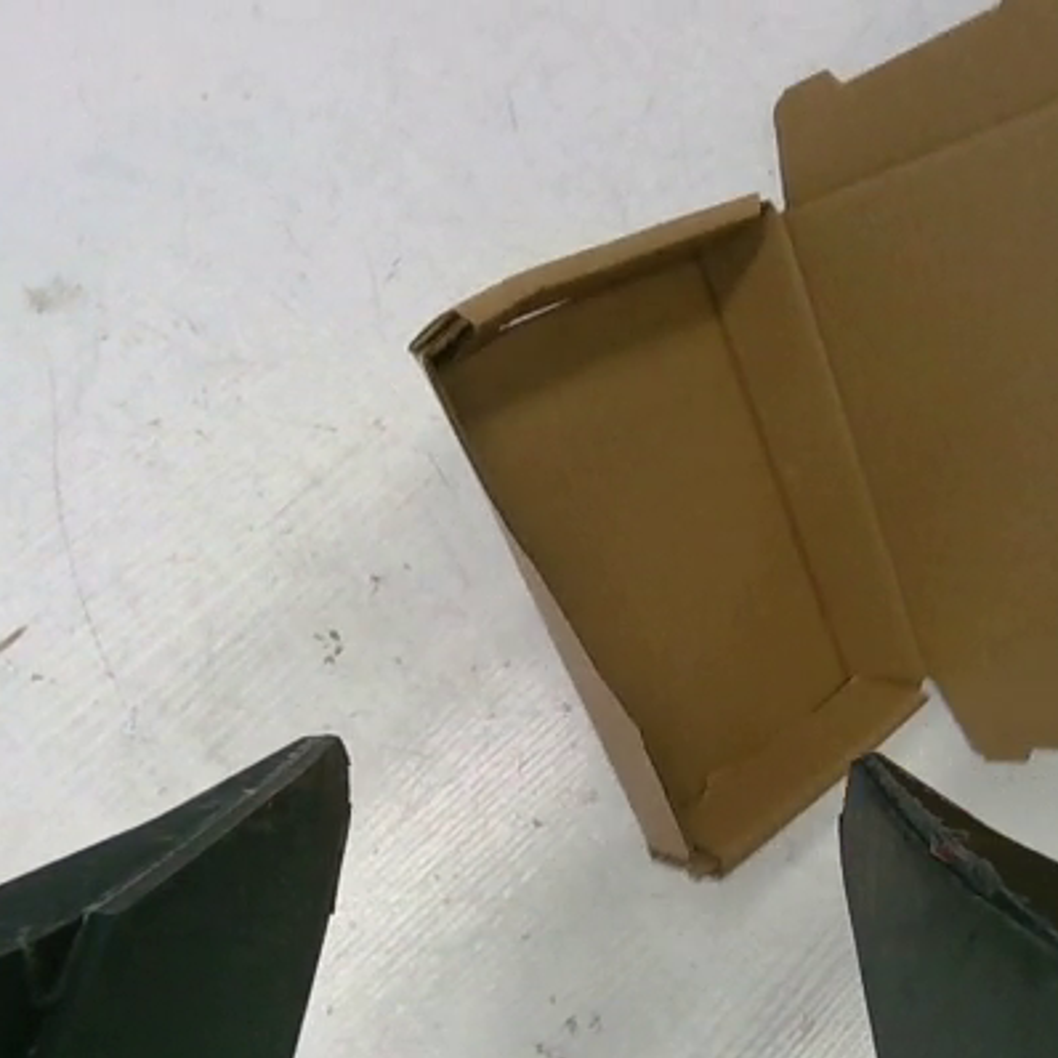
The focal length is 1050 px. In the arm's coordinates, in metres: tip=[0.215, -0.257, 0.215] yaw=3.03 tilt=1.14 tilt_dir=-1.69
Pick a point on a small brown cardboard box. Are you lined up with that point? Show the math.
Small brown cardboard box: at (881, 437)
Going straight down, the gripper lands at: (605, 853)
Offset right in the image: about 0.063 m
Offset up in the image: about 0.087 m
Image right, in the arm's axes = (cos(yaw), sin(yaw)) = (cos(3.03), sin(3.03)) = (-0.994, 0.111)
Image up, in the arm's axes = (-sin(yaw), cos(yaw)) = (-0.111, -0.994)
Move = offset right * image right + offset up * image up = 0.063 * (-0.994, 0.111) + 0.087 * (-0.111, -0.994) = (-0.072, -0.079) m
New position = tip + move = (0.215, -0.257) + (-0.072, -0.079) = (0.143, -0.336) m
Distance to move = sqrt((-0.072)^2 + (-0.079)^2) = 0.107 m
Lined up (within 0.02 m)? 0.107 >= 0.02, so no
